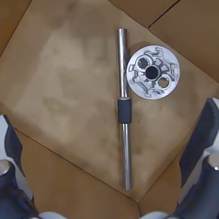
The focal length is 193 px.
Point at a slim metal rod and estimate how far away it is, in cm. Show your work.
Pixel: (123, 110)
Edges: (122, 28), (126, 190)
Size in pixels = √((126 − 122)² + (190 − 28)²) = 162 px
Actual size ≈ 22.9 cm
Distance = focal length × actual size / size in pixels = 193 × 22.9 / 162 = 27.3 cm
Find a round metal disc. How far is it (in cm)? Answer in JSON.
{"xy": [153, 78], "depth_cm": 21.8}
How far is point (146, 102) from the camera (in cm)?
27.7
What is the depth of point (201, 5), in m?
0.134
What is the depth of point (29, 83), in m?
0.271
